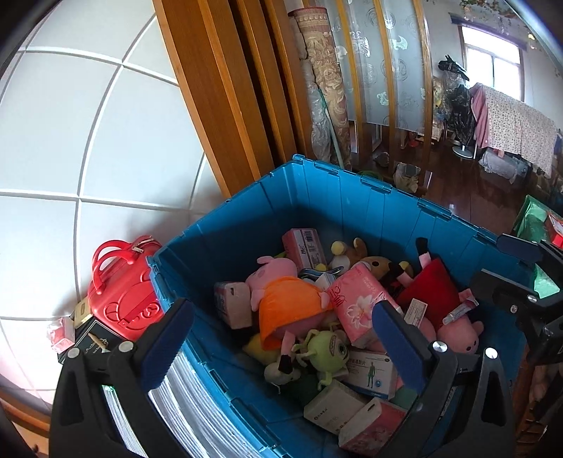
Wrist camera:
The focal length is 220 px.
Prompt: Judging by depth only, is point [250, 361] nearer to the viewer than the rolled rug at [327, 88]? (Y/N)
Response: Y

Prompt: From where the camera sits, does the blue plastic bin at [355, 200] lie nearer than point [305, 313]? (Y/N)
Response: N

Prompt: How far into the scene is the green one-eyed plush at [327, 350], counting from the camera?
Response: That's 27.2 cm.

